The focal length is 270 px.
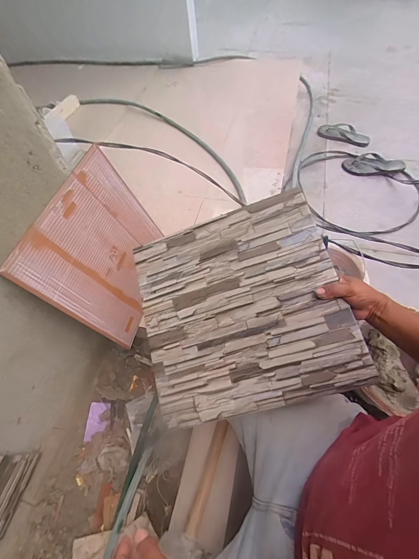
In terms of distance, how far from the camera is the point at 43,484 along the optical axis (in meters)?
0.704

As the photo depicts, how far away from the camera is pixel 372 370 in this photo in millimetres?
445

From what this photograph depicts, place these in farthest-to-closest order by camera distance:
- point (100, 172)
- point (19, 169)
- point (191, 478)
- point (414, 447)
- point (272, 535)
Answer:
point (100, 172)
point (191, 478)
point (19, 169)
point (272, 535)
point (414, 447)

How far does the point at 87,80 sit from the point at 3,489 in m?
1.994

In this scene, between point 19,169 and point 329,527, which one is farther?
point 19,169

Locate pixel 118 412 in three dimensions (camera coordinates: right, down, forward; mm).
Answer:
(-282, 416, 848)

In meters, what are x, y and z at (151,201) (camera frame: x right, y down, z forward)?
(-0.228, -0.304, 1.068)

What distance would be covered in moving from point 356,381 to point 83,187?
70.0 cm

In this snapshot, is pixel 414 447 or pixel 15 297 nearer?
pixel 414 447

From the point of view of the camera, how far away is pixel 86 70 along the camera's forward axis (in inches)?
63.05

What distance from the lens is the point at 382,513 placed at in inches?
9.91

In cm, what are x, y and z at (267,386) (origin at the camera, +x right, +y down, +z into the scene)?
(10.4, 19.3, 48.4)

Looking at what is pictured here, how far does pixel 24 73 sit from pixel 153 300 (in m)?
1.807

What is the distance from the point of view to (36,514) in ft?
2.254

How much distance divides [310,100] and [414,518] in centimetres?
201.3

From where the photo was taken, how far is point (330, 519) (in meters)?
0.305

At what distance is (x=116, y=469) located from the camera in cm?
75.3

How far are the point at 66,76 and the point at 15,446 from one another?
190.6 centimetres

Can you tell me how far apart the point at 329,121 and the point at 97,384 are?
1.817m

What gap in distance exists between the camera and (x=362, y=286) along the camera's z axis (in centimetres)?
47.7

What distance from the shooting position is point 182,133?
1.295 meters

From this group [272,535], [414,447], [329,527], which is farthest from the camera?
[272,535]

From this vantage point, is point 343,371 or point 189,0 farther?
point 189,0
